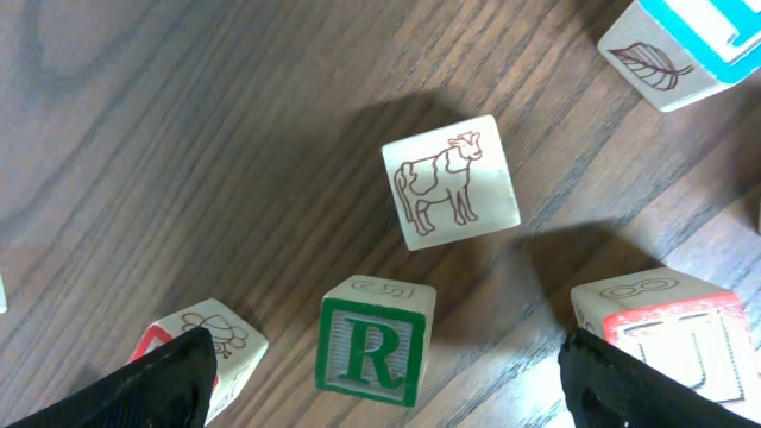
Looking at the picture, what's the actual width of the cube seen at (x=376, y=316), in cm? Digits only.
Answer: 3.0
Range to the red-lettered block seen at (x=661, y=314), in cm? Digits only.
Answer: 9.1
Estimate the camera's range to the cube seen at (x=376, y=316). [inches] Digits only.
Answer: 4.1
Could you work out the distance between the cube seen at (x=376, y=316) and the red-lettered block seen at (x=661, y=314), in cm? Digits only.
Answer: 7.0
